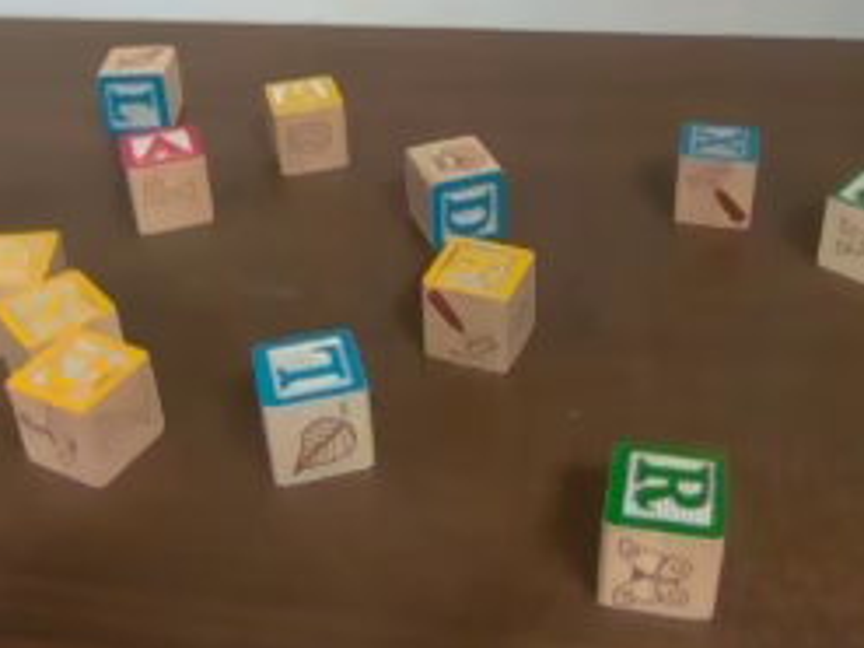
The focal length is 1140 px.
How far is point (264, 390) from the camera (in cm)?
32.8
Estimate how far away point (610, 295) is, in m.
0.42
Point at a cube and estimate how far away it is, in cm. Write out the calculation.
Pixel: (309, 373)
Edge pixels: (304, 337), (328, 475)
Span in pixels = sqrt((328 - 304)^2 + (475 - 337)^2) = 140 px
Actual span ≈ 4.2 cm
Depth = focal length * actual span / span in pixels = 1140 * 4.2 / 140 = 34.2 cm
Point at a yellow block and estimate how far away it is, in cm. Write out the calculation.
Pixel: (480, 267)
Edge pixels: (434, 261), (528, 275)
Span in pixels = sqrt((528 - 434)^2 + (275 - 261)^2) = 95 px
Actual span ≈ 3.2 cm
Depth = focal length * actual span / span in pixels = 1140 * 3.2 / 95 = 38.4 cm
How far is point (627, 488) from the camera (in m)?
0.29
